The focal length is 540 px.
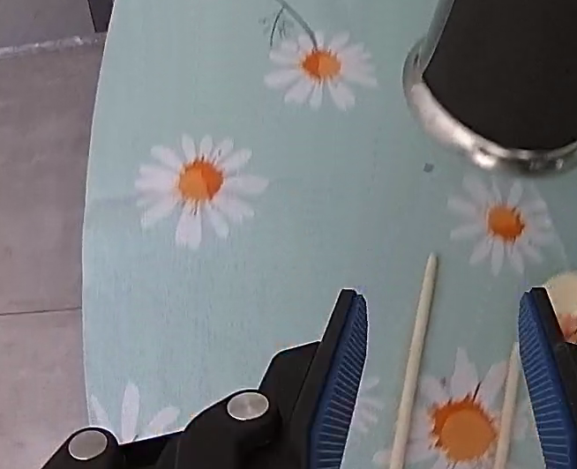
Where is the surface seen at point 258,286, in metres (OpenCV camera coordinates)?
(-0.013, 0.022, 0.236)

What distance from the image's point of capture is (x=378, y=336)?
0.740 ft

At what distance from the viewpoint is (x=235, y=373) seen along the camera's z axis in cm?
21.8

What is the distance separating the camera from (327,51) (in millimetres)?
301

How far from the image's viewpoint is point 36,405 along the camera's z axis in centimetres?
104.1

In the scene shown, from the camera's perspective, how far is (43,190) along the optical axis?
1.270 meters

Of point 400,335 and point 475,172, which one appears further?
point 475,172

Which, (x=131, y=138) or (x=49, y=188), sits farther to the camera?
(x=49, y=188)

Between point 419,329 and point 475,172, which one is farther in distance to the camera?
point 475,172

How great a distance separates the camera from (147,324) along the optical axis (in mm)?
227

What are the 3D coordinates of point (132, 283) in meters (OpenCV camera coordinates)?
(-0.070, 0.022, 0.235)

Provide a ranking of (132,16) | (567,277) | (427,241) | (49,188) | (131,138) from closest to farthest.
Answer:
(567,277)
(427,241)
(131,138)
(132,16)
(49,188)

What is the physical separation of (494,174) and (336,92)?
0.096 meters

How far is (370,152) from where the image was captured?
0.269m

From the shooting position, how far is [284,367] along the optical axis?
100 mm

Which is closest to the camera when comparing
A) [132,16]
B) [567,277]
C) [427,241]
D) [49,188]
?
[567,277]

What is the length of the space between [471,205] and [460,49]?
77 millimetres

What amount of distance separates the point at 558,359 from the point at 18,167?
144.5 cm

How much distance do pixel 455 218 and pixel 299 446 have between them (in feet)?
0.634

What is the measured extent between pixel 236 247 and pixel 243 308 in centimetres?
2.8

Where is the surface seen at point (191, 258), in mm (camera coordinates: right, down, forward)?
(-44, 11, 241)

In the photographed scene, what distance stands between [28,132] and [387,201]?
1.355 m

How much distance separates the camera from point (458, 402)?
0.212 metres
